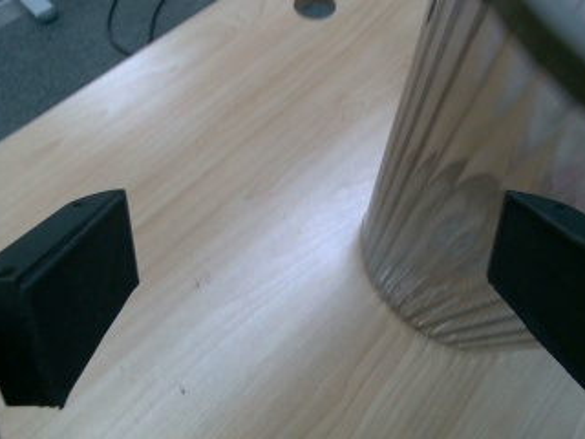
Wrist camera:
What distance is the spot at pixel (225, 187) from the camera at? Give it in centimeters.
Its depth is about 35.8 centimeters.

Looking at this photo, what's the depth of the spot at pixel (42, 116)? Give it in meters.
Looks like 0.388 meters.

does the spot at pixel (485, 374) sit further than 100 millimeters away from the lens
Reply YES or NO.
YES

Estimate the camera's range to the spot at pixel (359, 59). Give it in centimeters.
Maybe 42.5 centimeters.

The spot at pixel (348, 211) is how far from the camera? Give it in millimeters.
Roughly 350 millimeters from the viewpoint.

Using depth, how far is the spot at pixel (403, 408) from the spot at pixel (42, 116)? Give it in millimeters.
~417 millimeters

